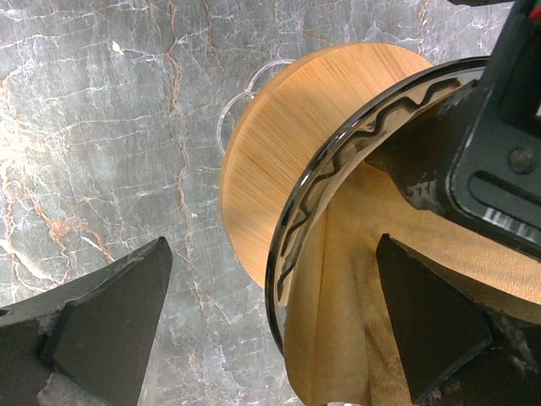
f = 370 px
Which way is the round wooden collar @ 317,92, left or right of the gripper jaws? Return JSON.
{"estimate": "right"}
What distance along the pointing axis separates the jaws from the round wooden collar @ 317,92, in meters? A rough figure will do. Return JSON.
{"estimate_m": 0.04}
